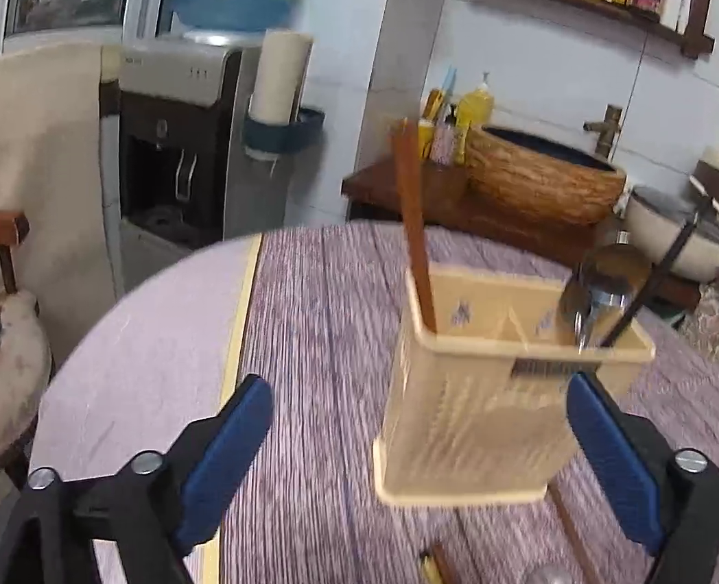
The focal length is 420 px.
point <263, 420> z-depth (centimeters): 11.1
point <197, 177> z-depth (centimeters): 74.6
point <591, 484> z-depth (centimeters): 28.3
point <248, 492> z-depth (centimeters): 25.8
